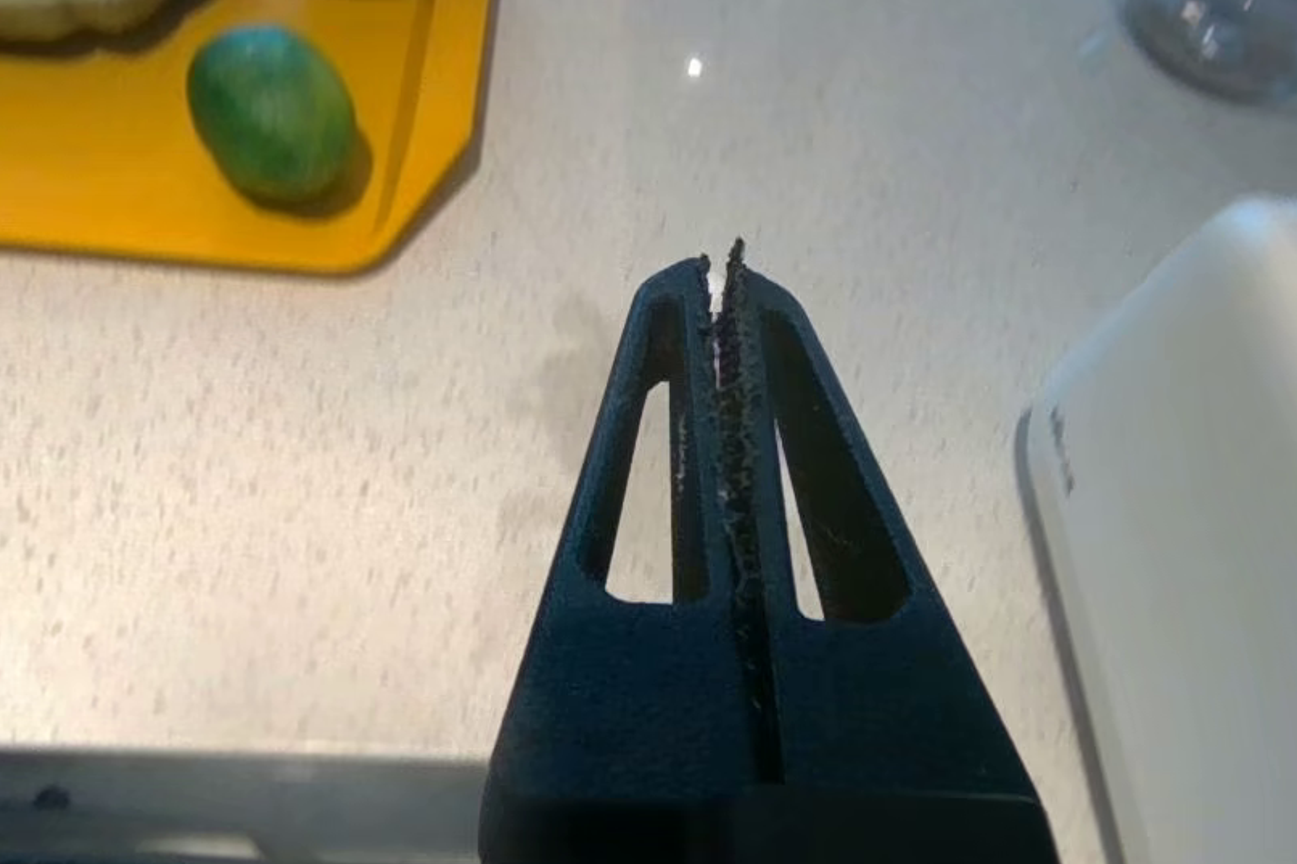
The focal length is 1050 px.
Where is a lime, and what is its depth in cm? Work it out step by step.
Location: (274, 116)
Opposite edges: (224, 34), (324, 192)
Size in pixels = sqrt((324 - 224)^2 + (192 - 34)^2) = 187 px
True size: about 7.1 cm
Distance from the camera = focal length * true size / size in pixels = 1050 * 7.1 / 187 = 39.9 cm
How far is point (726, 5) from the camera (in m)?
0.537
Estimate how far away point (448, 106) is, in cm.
44.8
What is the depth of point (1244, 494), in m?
0.280
